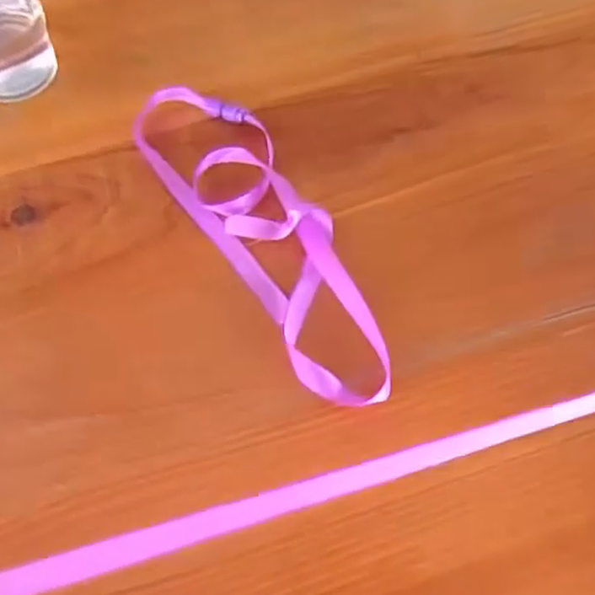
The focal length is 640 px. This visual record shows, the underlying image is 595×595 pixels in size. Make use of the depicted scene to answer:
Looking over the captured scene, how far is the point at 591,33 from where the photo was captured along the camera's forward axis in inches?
13.85

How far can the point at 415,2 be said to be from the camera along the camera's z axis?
1.217 ft

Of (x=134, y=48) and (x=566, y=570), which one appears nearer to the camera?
(x=566, y=570)

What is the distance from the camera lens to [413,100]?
329 mm

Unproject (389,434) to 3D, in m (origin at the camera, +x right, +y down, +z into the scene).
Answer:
(0.036, 0.053, 0.247)

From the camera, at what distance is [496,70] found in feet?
1.098

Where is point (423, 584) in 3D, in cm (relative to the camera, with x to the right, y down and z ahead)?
(4.6, 10.4, 23.0)

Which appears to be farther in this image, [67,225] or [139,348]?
[67,225]

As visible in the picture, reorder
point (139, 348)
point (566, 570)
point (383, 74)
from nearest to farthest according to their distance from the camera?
point (566, 570)
point (139, 348)
point (383, 74)

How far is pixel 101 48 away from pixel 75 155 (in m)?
0.079

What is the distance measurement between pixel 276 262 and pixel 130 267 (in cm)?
6.7

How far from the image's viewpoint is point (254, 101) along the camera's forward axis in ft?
1.087

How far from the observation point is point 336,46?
35.9 centimetres

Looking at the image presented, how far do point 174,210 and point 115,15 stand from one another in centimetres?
14.6

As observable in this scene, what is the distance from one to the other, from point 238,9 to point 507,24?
0.154 metres

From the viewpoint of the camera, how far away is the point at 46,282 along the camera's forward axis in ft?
0.940

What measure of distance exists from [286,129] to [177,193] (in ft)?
0.212

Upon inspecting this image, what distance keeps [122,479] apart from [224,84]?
0.689 ft

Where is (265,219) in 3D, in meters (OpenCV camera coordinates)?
(-0.015, -0.036, 0.290)

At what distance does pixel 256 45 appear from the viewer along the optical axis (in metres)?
0.360

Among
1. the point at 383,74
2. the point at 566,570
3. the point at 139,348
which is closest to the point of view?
the point at 566,570

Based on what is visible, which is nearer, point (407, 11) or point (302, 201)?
point (302, 201)

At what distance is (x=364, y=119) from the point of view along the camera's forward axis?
0.324 meters
